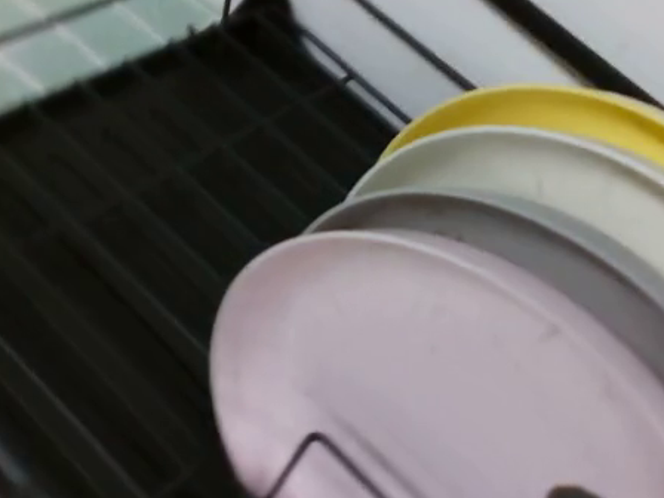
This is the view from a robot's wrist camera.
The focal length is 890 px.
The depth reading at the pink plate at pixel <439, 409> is 0.28 m.
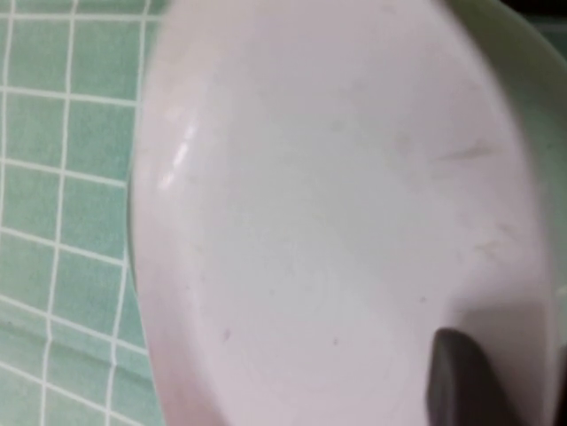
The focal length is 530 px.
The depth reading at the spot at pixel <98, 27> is 0.29 m.
